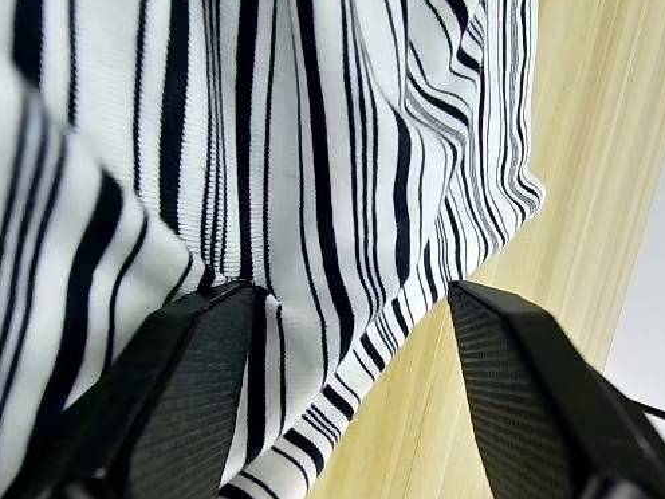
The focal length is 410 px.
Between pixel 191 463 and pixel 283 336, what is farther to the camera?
pixel 283 336

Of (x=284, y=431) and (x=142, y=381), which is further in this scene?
(x=284, y=431)

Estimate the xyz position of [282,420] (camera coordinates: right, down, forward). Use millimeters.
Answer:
(-12, 41, 97)

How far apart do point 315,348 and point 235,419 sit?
24 mm

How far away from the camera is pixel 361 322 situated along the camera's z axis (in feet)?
0.337

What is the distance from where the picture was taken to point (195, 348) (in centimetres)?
6.8

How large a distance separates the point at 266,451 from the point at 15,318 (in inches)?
2.61

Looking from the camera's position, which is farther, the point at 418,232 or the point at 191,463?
the point at 418,232

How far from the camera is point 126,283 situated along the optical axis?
7.1 centimetres

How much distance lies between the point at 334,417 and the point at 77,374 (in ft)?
0.230

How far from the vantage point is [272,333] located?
96mm

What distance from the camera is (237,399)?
0.301 ft

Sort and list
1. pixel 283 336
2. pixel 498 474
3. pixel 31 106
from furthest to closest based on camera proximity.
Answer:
1. pixel 283 336
2. pixel 498 474
3. pixel 31 106

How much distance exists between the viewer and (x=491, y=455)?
0.251 ft

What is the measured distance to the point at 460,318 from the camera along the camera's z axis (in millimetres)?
98

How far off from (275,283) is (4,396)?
51 millimetres

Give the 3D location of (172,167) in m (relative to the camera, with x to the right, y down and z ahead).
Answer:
(-0.029, -0.015, 0.077)

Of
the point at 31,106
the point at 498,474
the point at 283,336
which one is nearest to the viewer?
the point at 31,106

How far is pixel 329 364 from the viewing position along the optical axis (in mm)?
99

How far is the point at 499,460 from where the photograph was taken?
0.227 ft

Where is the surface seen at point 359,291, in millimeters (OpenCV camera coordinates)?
(7, 11, 101)

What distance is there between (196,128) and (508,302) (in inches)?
2.64

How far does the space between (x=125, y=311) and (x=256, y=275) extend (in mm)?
28
